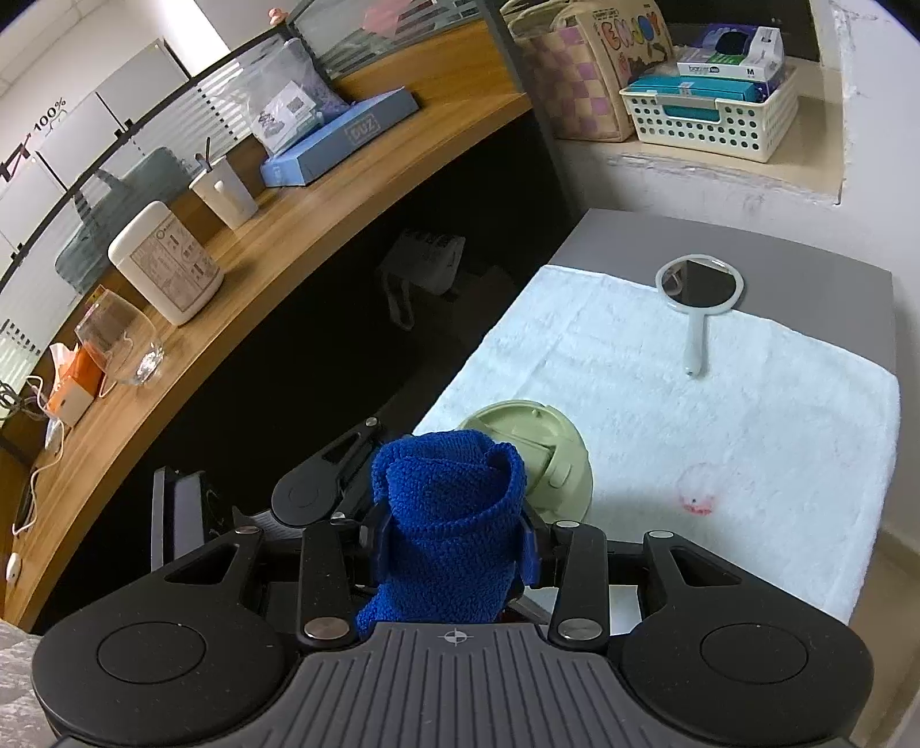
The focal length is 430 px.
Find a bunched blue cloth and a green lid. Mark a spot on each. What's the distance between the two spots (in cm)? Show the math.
Bunched blue cloth: pixel (449, 507), depth ≈ 11.4 cm
Green lid: pixel (547, 443), depth ≈ 22.0 cm
Offset in the image plane ≈ 4.9 cm
Depth offset = 22.0 − 11.4 = 10.6 cm
Straight-line distance = √(offset in the image plane² + depth offset²) = √(4.9² + 10.6²) = 11.7 cm
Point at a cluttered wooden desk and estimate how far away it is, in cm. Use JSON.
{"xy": [288, 231], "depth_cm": 49.9}
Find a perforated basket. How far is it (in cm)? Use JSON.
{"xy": [713, 115], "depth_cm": 36.2}
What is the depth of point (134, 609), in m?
0.050
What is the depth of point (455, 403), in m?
0.422
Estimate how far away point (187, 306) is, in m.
0.466
